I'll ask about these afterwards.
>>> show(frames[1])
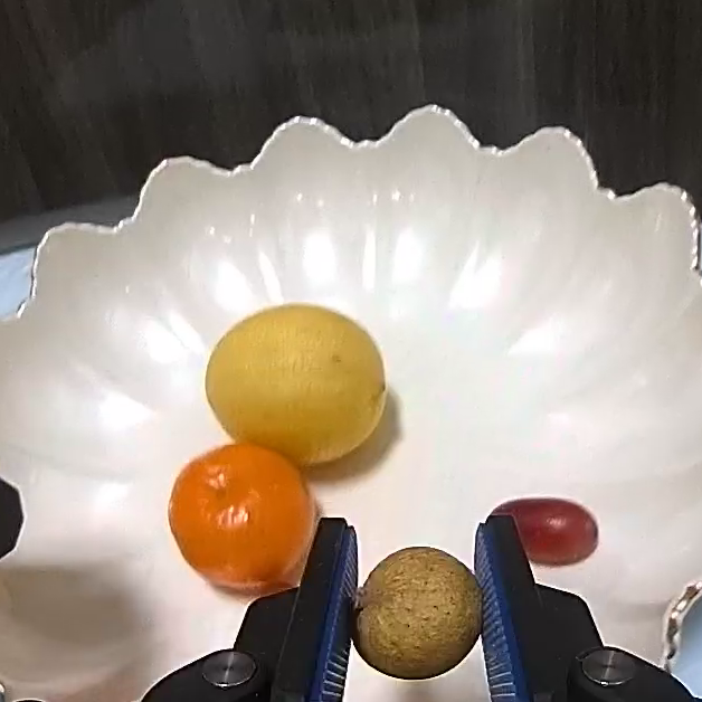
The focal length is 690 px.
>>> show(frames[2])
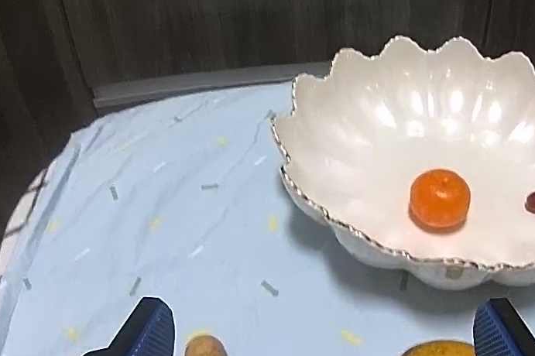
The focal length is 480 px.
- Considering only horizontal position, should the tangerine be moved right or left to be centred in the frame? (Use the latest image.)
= left
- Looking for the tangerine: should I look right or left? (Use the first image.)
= left
